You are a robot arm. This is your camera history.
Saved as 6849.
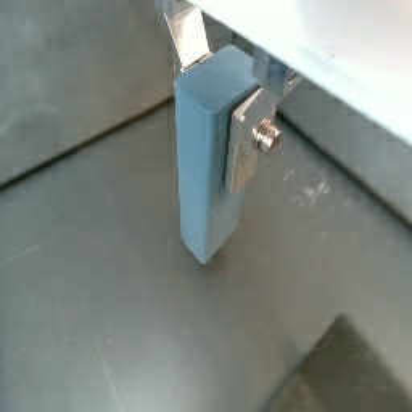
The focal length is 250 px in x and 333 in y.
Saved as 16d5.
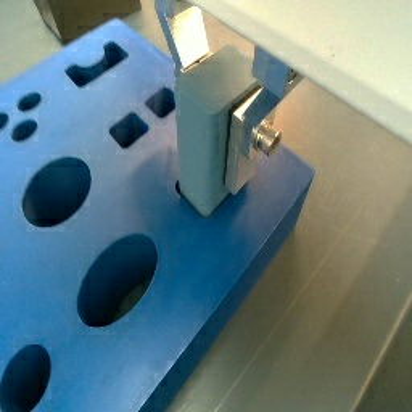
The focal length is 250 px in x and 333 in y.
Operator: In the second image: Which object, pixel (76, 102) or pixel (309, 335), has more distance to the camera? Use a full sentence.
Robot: Given pixel (76, 102) and pixel (309, 335), the farther one from the lens is pixel (76, 102).
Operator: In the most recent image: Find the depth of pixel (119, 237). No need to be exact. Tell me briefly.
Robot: Pixel (119, 237) lies at roughly 14 centimeters from the camera.
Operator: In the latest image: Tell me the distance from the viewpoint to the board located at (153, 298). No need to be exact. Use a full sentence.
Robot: The board located at (153, 298) appears at a camera distance of 13 centimeters.
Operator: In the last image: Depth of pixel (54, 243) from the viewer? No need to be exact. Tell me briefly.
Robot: The distance from the camera to pixel (54, 243) is 14 centimeters.
